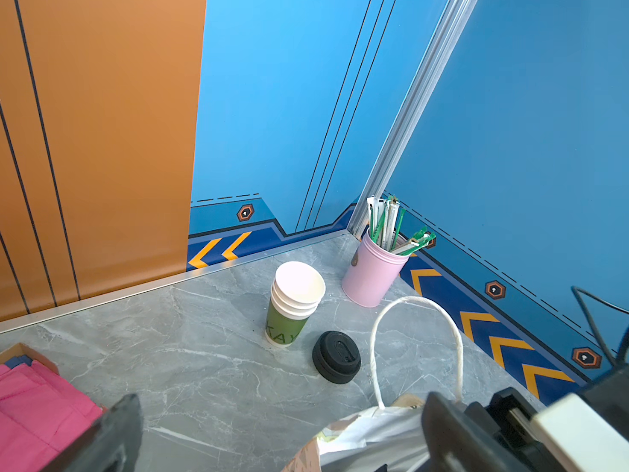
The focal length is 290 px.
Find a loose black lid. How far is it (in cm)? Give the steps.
Location: (336, 357)
Edges: (315, 343), (358, 370)
Span in pixels = sqrt((358 - 315)**2 + (370 - 343)**2) = 51 px
Physical span ~ 8.9 cm
Distance from the camera = focal length * physical span / span in pixels = 290 * 8.9 / 51 = 50.6 cm
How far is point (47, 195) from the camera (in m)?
0.41
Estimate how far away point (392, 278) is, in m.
0.66
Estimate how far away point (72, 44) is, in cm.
33.4
